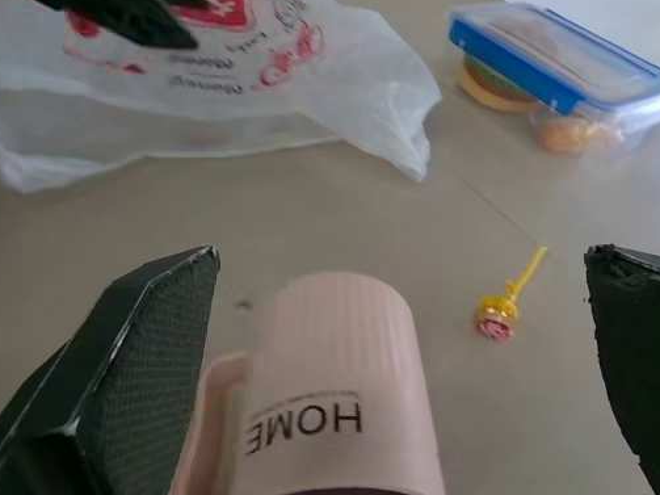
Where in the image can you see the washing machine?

This image doesn't seem to have a washing machine in it.

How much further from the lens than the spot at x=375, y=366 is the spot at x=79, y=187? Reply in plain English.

How much farther the spot at x=79, y=187 is than the spot at x=375, y=366 from the camera: 143 millimeters.

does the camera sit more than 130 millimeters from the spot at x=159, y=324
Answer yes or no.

No

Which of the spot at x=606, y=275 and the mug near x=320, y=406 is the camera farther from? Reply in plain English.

When the spot at x=606, y=275 and the mug near x=320, y=406 are compared by camera distance, the farther is the mug near x=320, y=406.

